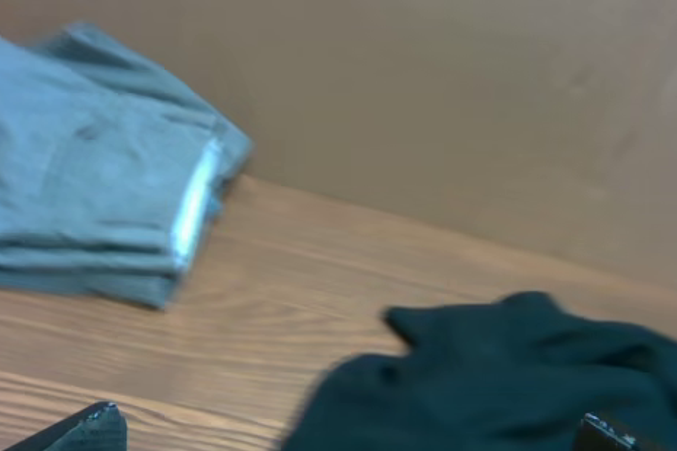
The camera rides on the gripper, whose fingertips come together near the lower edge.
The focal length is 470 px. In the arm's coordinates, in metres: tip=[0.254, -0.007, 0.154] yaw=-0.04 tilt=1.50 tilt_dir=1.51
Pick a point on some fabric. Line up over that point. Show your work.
Fabric: pixel (449, 416)
Spot straight below the gripper: below the picture
Error right in the picture ≈ 0.102 m
Error up in the picture ≈ 0.137 m
Picture right, in the arm's axes = (cos(yaw), sin(yaw)) = (cos(-0.04), sin(-0.04)) = (0.999, -0.040)
Picture up, in the arm's axes = (-sin(yaw), cos(yaw)) = (0.040, 0.999)
Move = error right × picture right + error up × picture up = 0.102 × (0.999, -0.040) + 0.137 × (0.040, 0.999) = (0.107, 0.133) m
New position = tip + move = (0.254, -0.007) + (0.107, 0.133) = (0.361, 0.126) m
Length of the move = √(0.107² + 0.133²) = 0.171 m
Lined up already (within 0.02 m)? 0.171 ≥ 0.02, so no
